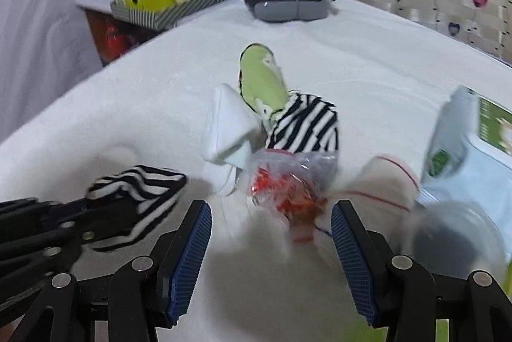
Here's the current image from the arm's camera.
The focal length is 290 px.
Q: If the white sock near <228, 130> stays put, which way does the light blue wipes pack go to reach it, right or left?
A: left
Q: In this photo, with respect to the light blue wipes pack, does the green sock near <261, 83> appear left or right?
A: left
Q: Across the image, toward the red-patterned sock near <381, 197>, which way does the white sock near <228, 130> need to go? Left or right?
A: right
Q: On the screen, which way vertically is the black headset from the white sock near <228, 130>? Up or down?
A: up
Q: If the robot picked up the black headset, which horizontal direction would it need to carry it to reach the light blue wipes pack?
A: right
